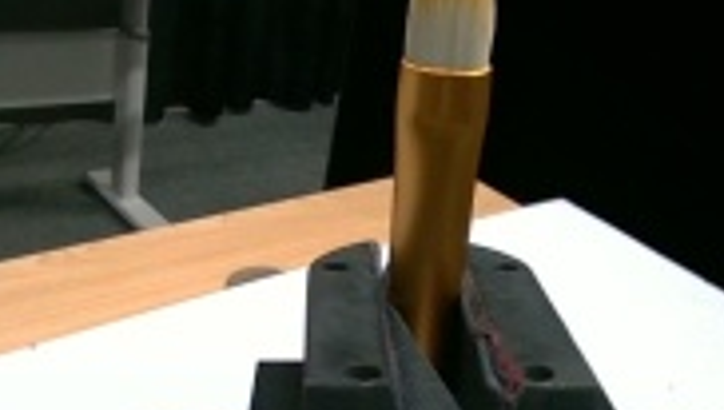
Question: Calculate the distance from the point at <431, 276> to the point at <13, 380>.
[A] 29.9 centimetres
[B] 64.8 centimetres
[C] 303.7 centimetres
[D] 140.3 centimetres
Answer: A

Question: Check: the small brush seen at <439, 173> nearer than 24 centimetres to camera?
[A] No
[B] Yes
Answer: B

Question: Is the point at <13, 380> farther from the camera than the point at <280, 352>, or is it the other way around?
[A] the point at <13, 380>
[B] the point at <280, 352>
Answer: B

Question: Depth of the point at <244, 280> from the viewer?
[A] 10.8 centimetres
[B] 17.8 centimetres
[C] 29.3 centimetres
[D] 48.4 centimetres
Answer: D

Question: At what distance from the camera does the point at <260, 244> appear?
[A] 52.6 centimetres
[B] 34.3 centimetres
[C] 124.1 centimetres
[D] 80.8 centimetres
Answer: A

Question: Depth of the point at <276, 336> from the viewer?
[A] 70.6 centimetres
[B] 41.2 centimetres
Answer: B

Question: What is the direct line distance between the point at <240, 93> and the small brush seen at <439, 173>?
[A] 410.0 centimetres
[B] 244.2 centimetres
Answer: B

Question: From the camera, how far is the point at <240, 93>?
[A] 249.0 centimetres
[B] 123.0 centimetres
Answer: A

